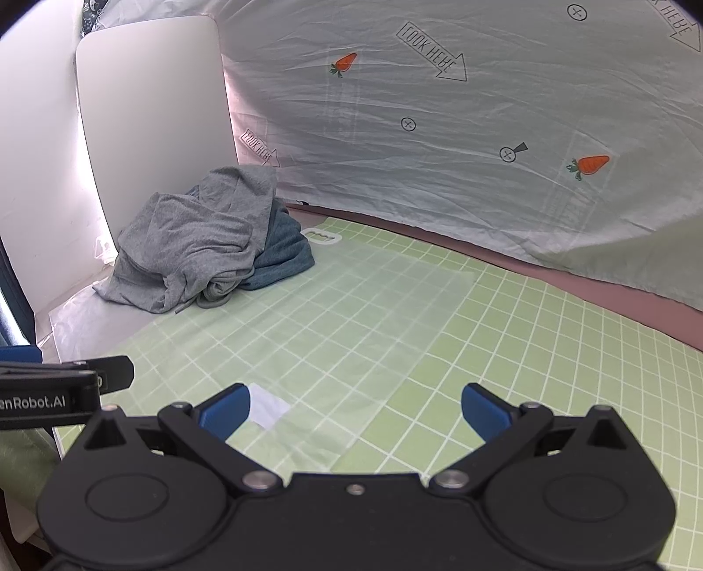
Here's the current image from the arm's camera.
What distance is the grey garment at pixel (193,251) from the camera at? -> 48.3 centimeters
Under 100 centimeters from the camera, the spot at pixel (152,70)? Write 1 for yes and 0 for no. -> 1
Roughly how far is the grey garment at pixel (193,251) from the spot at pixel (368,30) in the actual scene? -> 49.9 centimeters
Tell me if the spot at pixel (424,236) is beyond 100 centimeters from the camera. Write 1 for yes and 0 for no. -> 0
